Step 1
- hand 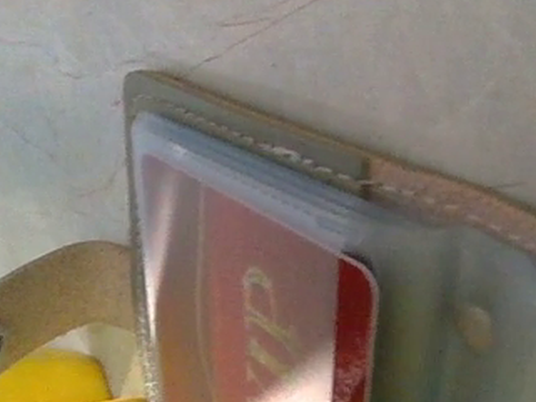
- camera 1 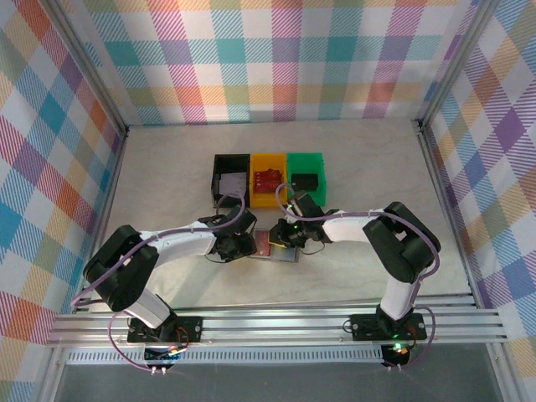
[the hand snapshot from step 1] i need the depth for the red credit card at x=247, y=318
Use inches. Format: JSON {"answer_in": 4}
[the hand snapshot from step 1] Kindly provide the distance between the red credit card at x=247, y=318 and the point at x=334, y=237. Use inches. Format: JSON {"answer_in": 1}
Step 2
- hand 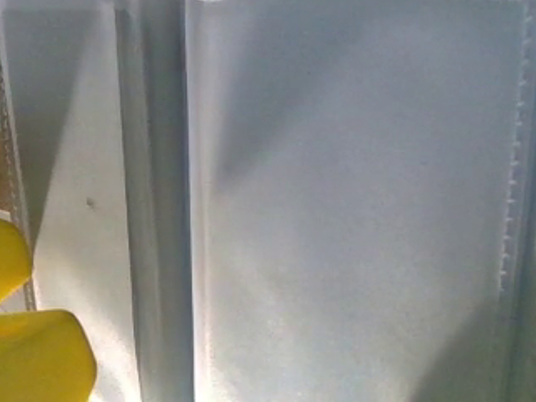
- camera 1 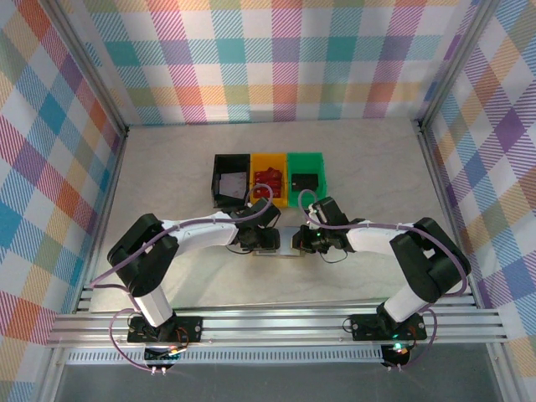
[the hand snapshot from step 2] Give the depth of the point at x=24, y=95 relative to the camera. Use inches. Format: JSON {"answer_in": 6}
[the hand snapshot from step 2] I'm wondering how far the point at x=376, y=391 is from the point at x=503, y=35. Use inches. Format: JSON {"answer_in": 2}
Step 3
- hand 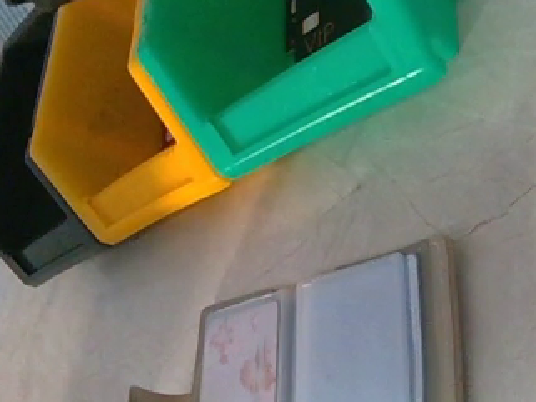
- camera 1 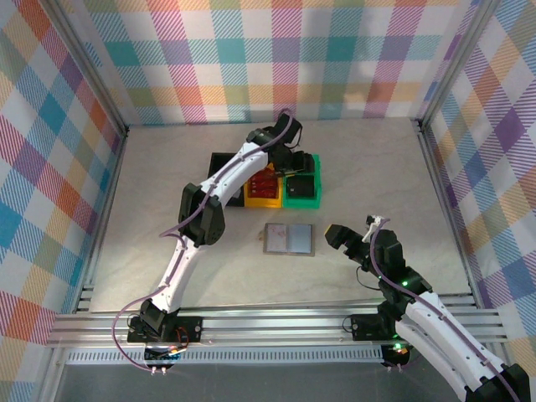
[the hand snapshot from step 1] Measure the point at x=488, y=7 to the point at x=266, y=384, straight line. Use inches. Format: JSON {"answer_in": 3}
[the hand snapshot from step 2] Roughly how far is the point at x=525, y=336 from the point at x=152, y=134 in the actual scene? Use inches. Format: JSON {"answer_in": 3}
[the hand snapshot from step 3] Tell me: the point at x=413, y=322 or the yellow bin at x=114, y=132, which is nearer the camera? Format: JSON {"answer": "point at x=413, y=322"}
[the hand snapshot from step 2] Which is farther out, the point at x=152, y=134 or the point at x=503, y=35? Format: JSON {"answer": "point at x=152, y=134"}
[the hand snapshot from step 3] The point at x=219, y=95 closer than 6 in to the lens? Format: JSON {"answer": false}
